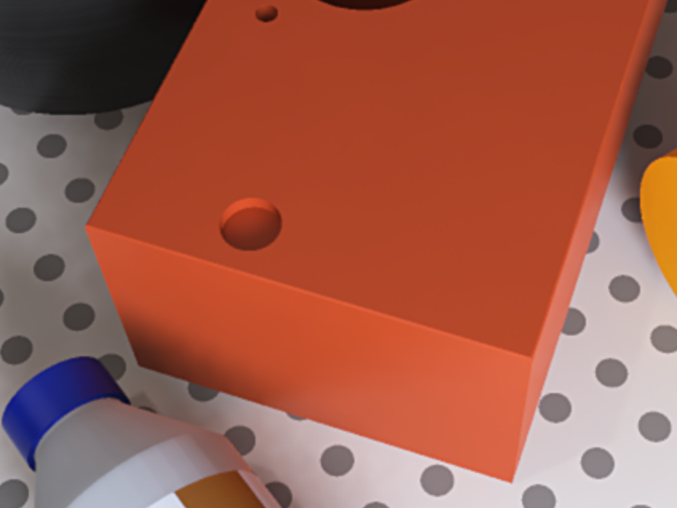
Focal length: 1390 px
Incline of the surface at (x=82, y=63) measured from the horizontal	84 deg
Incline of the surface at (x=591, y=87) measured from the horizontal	0 deg
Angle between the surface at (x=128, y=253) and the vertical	0 deg
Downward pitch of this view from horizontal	59 deg
